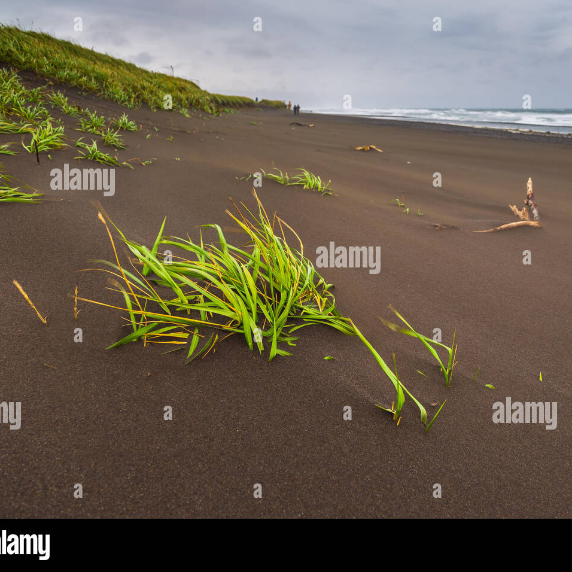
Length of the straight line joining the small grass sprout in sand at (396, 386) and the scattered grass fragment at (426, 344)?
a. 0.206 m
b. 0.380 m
a
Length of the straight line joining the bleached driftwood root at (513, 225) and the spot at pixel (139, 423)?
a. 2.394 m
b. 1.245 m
a
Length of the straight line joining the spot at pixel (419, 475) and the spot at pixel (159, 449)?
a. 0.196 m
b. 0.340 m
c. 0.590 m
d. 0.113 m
c
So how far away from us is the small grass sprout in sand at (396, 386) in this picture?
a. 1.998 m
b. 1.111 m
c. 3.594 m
b
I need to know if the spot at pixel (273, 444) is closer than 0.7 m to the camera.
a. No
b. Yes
a
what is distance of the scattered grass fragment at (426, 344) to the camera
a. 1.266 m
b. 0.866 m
a
